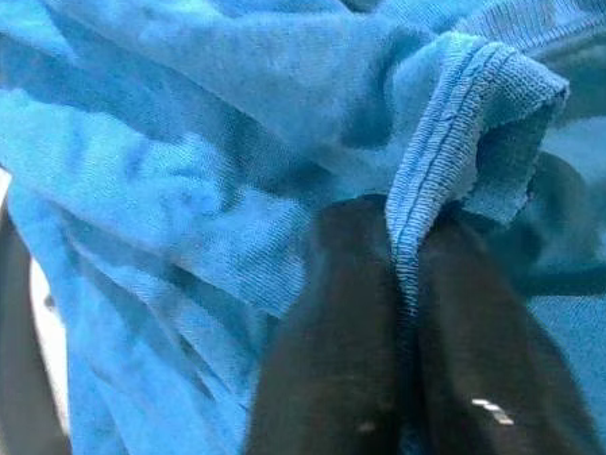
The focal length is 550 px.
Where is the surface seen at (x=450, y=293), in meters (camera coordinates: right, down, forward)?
(0.019, 0.008, 0.068)

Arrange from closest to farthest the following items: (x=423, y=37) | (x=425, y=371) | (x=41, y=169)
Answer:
(x=425, y=371) → (x=423, y=37) → (x=41, y=169)

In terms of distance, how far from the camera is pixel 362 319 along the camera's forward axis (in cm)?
6.4

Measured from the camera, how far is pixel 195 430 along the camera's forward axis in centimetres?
12.9

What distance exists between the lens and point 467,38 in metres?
0.082

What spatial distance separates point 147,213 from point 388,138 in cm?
5.2

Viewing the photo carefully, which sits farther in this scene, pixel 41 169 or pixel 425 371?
pixel 41 169

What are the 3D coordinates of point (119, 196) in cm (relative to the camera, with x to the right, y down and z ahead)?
(-3.9, -0.7, 12.1)

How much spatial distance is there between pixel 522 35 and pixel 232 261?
0.072 m

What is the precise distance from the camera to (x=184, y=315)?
124 mm

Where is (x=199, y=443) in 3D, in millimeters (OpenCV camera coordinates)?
(-23, 47, 126)

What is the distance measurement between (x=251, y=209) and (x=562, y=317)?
6.9 cm

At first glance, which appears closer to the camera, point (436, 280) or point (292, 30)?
point (436, 280)

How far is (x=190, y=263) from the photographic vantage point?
4.34 inches

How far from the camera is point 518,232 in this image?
0.110 m

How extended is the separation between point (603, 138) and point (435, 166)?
6.0 centimetres

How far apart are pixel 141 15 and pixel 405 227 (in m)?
0.069

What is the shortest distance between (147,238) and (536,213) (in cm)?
8.0

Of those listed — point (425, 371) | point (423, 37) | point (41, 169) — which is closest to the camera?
point (425, 371)

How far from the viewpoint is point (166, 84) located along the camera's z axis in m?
0.119

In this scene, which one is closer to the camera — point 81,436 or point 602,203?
point 602,203

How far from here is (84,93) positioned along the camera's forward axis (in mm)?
136

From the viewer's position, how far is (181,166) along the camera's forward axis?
12.0 cm
